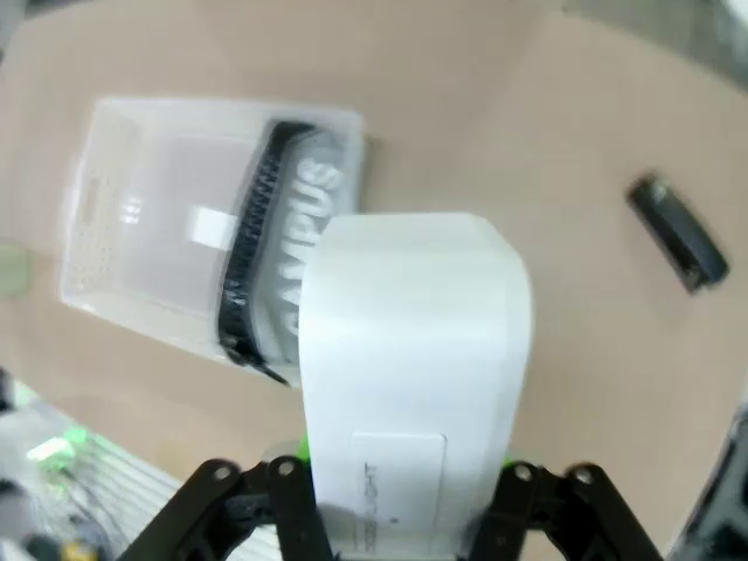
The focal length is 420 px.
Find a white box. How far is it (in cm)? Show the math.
Pixel: (409, 352)
Edge pixels: (303, 386), (521, 386)
Span in pixels = 521 - 303 = 218 px
Real span ≈ 4.7 cm
Depth = focal length * real span / span in pixels = 420 * 4.7 / 218 = 9.1 cm
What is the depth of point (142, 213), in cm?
41.6
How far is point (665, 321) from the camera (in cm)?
33.7
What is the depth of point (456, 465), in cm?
9.1
